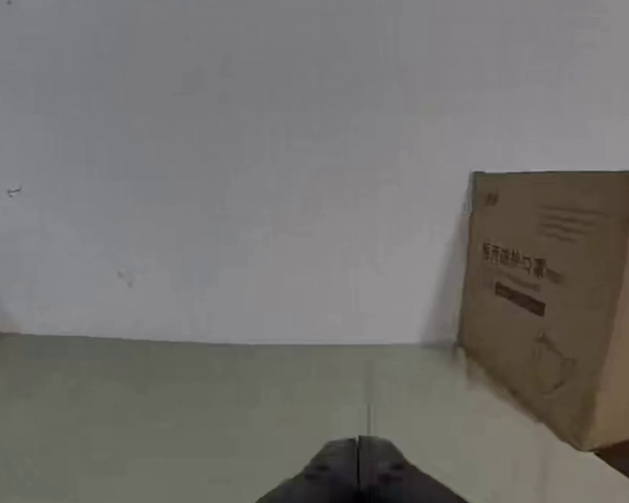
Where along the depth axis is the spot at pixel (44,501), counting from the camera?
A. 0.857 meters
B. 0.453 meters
B
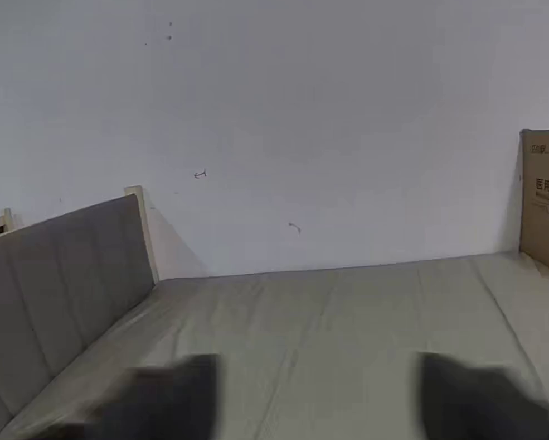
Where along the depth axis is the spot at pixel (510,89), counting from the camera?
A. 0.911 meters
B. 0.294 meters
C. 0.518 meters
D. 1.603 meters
A
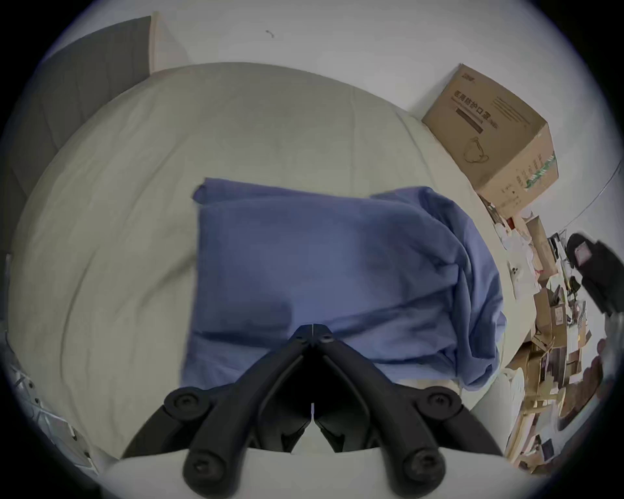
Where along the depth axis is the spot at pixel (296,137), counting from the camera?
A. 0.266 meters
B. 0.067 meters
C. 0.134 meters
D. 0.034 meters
A
